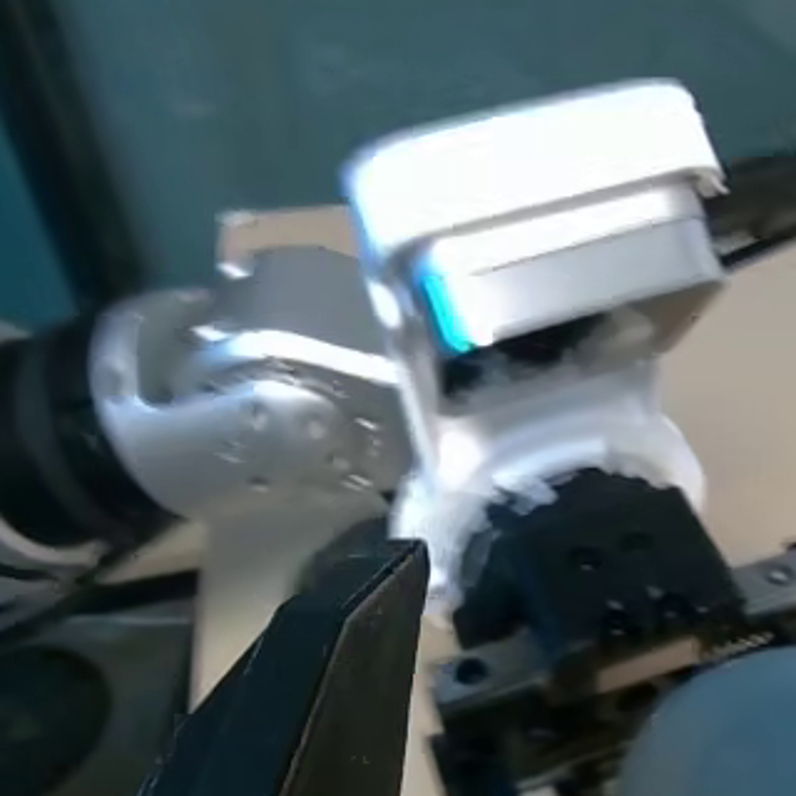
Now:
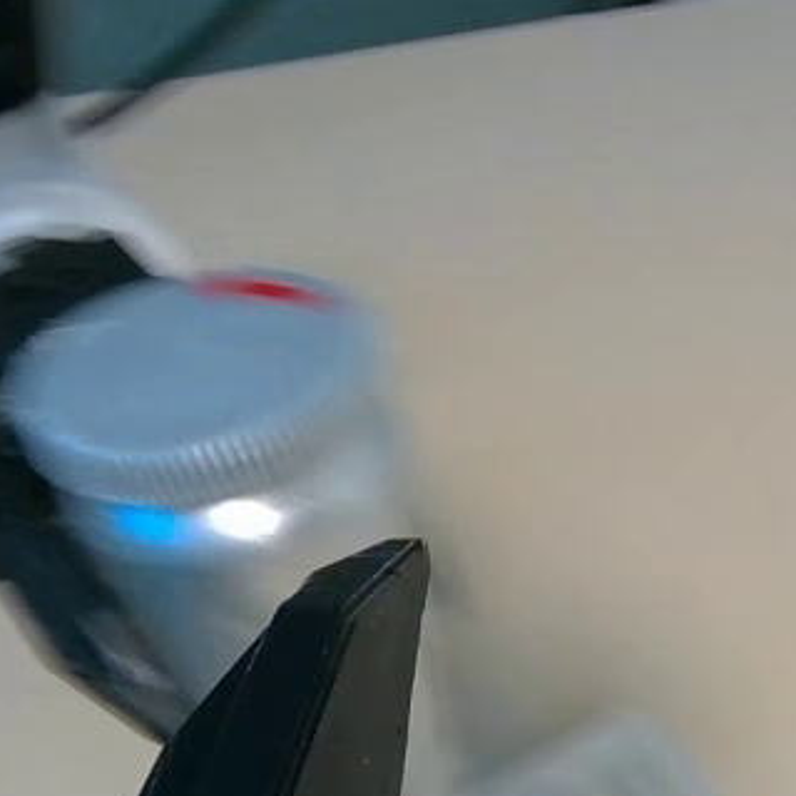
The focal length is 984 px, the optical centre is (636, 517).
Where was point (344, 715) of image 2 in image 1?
on the gripper
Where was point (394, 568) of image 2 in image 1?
on the gripper
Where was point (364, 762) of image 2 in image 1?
on the gripper
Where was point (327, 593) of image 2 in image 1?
on the gripper
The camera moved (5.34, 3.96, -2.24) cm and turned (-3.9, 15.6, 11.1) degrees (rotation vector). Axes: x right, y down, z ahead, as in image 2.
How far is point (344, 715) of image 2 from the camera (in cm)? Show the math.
Match in image 1: it moves with the camera, so can't triangulate
Depth by eye ≈ 9.5 cm
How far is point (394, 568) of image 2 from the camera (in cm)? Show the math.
Match in image 1: it moves with the camera, so can't triangulate
Depth by eye ≈ 11.5 cm
